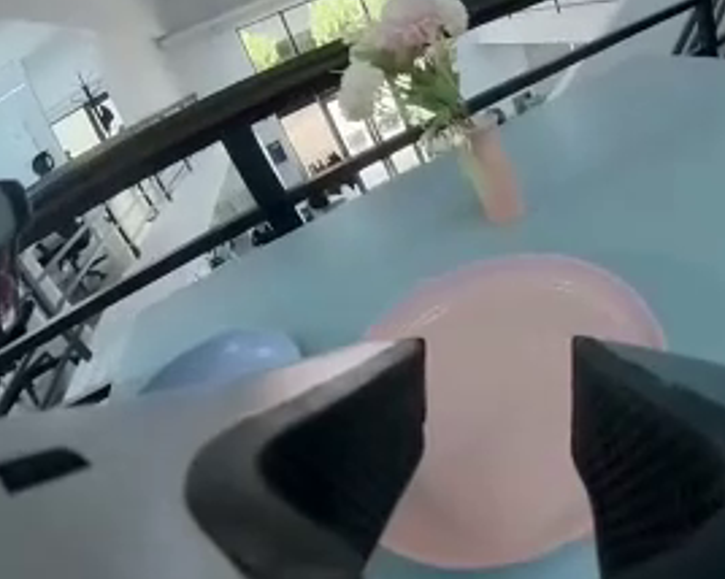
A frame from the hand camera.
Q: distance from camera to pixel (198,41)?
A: I'd say 566.4 cm.
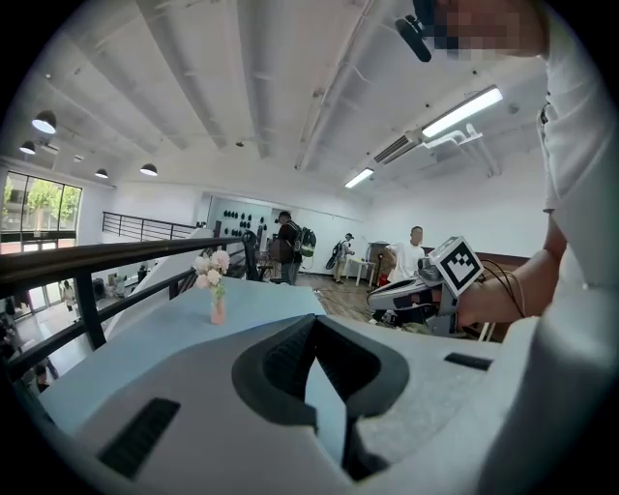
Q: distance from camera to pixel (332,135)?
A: I'd say 280.6 cm.
